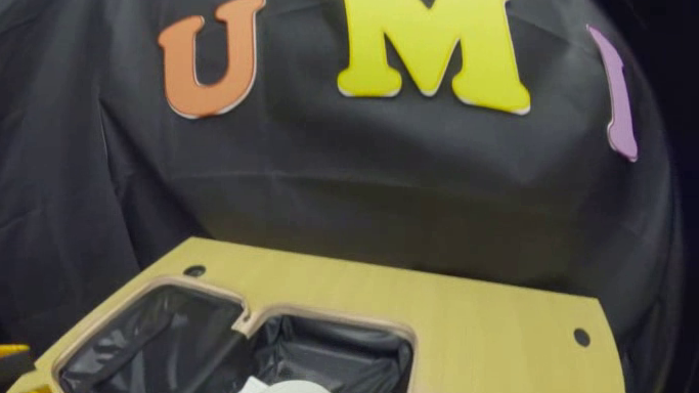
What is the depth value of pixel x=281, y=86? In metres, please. roughly 0.593 metres
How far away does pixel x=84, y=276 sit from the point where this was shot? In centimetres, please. roughly 52.8 centimetres
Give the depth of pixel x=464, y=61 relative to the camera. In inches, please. roughly 21.3 inches
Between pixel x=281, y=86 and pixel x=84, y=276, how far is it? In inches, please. roughly 23.5 inches
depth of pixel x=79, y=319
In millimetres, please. roughly 510 millimetres
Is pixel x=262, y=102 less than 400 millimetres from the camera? nope
